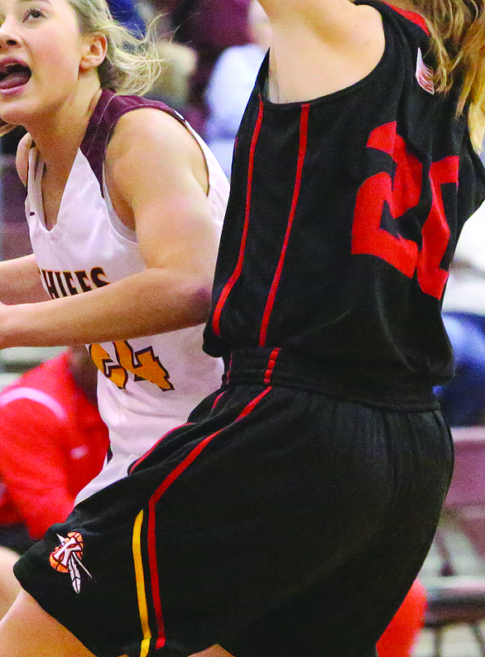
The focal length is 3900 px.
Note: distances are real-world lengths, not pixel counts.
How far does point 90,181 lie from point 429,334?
2.52 ft

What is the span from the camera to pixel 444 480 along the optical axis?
565 cm

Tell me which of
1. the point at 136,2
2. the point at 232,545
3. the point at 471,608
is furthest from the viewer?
the point at 136,2

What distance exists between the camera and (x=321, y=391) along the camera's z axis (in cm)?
535

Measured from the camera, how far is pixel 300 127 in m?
5.37

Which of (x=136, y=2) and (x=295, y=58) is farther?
(x=136, y=2)

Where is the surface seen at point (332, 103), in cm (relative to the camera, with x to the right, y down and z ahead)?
(12, -31, 534)

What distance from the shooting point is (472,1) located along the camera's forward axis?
570cm

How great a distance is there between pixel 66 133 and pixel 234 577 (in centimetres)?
122

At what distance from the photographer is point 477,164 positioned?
5906mm

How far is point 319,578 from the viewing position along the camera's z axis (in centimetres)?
542

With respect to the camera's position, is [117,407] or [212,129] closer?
[117,407]

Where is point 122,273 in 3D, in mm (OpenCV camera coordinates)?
(-189, -87, 6140)

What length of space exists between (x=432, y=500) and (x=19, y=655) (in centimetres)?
64

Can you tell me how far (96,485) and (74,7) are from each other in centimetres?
81

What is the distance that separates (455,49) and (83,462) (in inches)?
246

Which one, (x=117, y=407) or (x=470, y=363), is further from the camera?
(x=470, y=363)

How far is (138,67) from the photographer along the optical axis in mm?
6577

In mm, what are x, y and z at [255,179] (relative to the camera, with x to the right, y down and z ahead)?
(18, -207, 5447)

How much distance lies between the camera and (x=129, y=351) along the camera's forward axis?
20.8ft

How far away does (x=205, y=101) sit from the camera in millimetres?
17902

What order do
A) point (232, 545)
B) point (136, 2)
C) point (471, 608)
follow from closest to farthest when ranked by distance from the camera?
point (232, 545)
point (471, 608)
point (136, 2)

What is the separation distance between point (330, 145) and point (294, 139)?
0.23 feet
